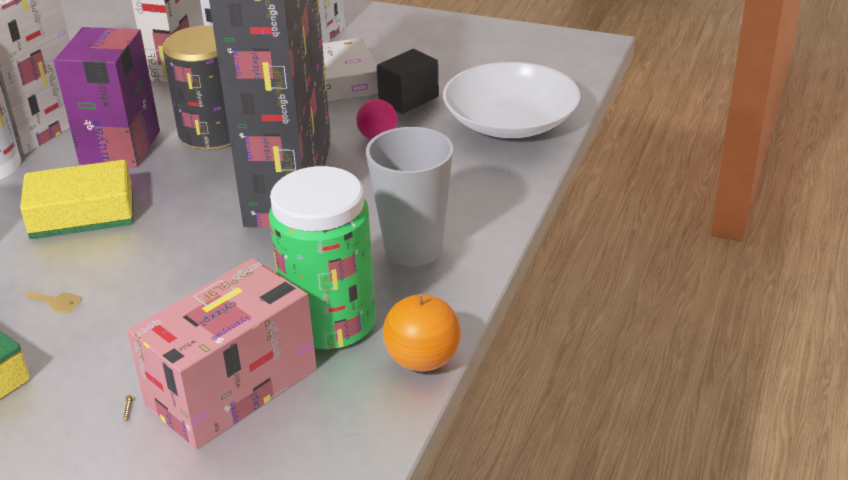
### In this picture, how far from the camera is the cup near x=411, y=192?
96.7 centimetres

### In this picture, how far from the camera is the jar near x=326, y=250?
87.2 centimetres

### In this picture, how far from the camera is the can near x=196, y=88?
114.9 centimetres

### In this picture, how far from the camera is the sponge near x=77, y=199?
106.3 centimetres

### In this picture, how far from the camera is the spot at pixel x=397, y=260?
102.6 centimetres

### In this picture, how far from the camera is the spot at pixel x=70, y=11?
148.3 centimetres

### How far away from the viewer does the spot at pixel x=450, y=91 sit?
122.7 centimetres

